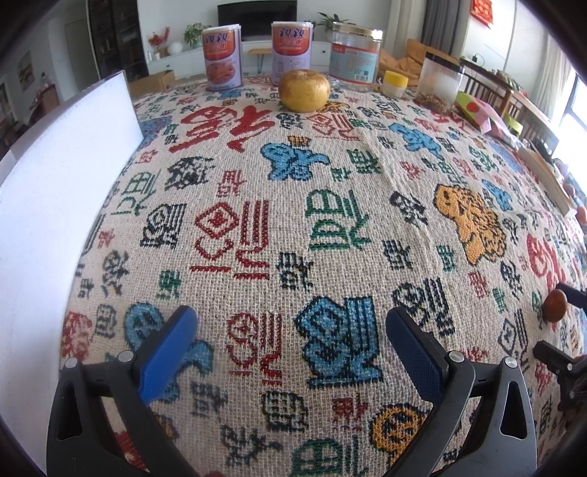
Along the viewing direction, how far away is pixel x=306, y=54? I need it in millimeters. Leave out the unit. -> 261
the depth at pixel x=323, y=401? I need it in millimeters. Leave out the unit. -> 90
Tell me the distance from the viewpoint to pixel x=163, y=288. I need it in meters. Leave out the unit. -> 0.120
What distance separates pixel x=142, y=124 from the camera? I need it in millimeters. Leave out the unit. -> 253
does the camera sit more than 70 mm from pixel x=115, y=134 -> Yes
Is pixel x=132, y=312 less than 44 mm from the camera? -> No
